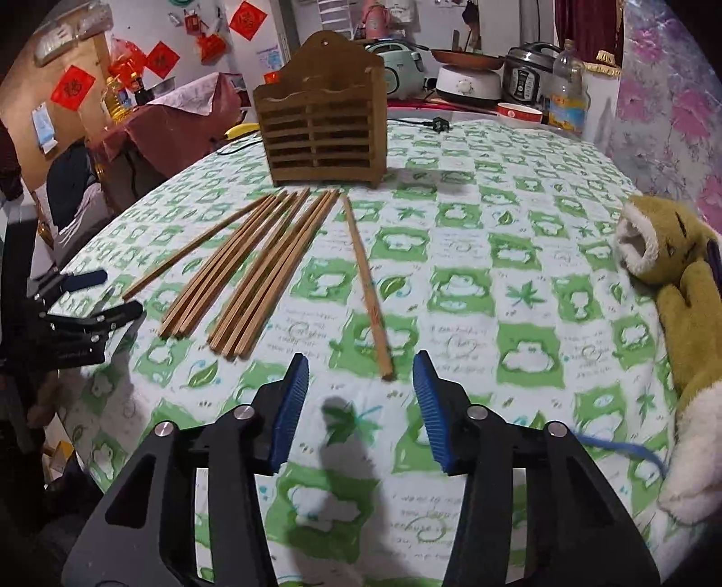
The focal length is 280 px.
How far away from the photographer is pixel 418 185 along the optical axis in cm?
29.1

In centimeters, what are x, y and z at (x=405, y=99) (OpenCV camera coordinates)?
(15.0, -65.2, 78.4)

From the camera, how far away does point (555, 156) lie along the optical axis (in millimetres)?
365

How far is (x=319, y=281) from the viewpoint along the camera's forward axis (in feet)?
0.642

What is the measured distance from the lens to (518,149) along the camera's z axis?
379 mm

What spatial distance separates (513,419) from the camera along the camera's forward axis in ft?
0.365

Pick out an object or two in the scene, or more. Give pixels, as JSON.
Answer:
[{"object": "plush toy", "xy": [677, 280]}]

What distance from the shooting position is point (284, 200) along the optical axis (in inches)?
11.88

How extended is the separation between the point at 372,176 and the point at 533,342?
0.774 ft

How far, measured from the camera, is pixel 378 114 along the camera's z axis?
0.256 m

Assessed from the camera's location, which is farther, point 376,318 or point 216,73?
point 216,73

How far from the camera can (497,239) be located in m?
0.209

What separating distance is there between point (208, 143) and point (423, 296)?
6.581 ft

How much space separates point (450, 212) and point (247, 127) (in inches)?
25.74

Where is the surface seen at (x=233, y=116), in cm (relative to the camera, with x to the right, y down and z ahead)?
(-95.9, -128.5, 161.8)

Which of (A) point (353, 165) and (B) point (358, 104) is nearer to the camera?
(B) point (358, 104)

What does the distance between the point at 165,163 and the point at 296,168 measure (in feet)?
5.089
